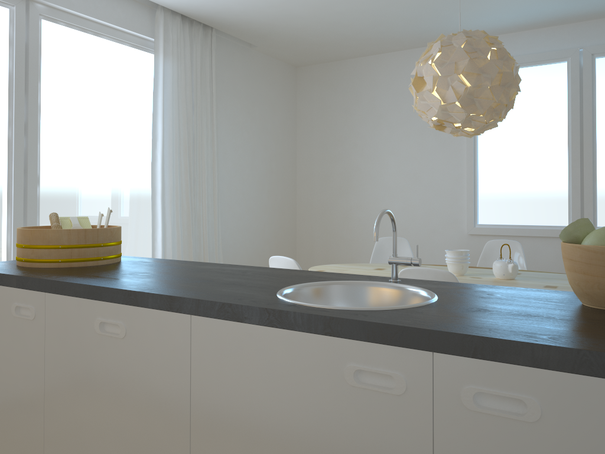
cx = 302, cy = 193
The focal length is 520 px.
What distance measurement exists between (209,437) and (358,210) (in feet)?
14.1

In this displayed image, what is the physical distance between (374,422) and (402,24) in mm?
3982

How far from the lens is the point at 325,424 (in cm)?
107

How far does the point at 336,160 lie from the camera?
18.3ft

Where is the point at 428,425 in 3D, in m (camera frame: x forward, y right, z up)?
(0.96, 0.23, -0.43)

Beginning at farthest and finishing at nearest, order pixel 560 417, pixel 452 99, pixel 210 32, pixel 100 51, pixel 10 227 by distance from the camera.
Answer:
1. pixel 210 32
2. pixel 100 51
3. pixel 10 227
4. pixel 452 99
5. pixel 560 417

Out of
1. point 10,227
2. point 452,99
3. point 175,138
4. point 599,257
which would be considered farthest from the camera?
point 175,138

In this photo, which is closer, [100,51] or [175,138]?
[100,51]

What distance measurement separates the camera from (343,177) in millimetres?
5535

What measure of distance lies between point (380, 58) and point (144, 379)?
4555mm

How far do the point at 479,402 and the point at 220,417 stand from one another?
1.98 feet

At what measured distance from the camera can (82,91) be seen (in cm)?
365

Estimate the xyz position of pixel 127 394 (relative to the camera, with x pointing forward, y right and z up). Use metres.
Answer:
(1.39, -0.47, -0.53)

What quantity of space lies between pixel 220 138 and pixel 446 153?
212 centimetres

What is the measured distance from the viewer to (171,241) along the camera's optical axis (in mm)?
4069

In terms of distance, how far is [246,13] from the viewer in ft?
13.8

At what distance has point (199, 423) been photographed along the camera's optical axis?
1253mm

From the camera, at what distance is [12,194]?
3205 millimetres

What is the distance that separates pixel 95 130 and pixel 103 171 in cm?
30

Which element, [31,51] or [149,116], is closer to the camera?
[31,51]

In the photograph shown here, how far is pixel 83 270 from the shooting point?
1.79m

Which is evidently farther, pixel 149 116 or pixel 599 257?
pixel 149 116

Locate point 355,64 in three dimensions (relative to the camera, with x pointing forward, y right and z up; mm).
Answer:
(5482, 561, 1361)
